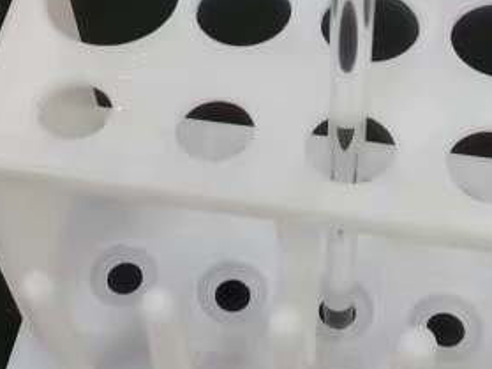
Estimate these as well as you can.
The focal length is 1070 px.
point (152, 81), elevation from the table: 8.8 cm
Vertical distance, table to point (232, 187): 8.9 cm
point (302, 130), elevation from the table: 8.8 cm
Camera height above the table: 27.6 cm
